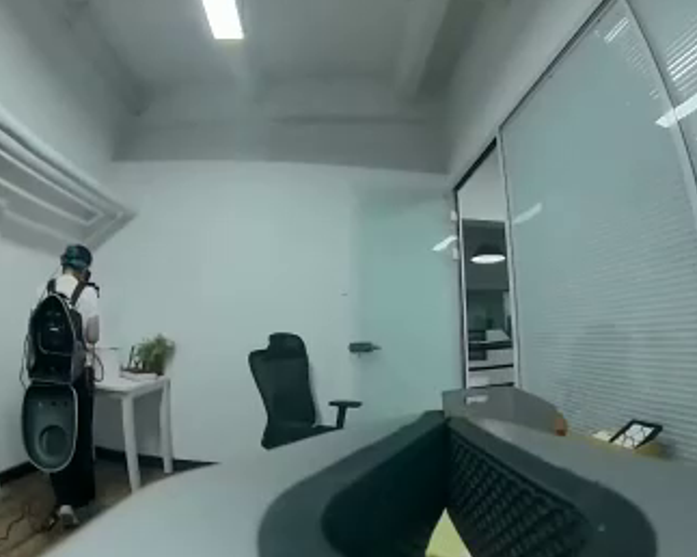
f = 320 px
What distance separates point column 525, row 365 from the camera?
1.55m

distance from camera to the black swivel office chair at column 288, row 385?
2.32m

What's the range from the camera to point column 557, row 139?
1.23m

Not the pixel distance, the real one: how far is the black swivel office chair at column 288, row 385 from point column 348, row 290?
0.87m

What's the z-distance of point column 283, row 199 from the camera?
2.82m

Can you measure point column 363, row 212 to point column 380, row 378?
1.40m

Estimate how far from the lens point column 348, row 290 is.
2.70m

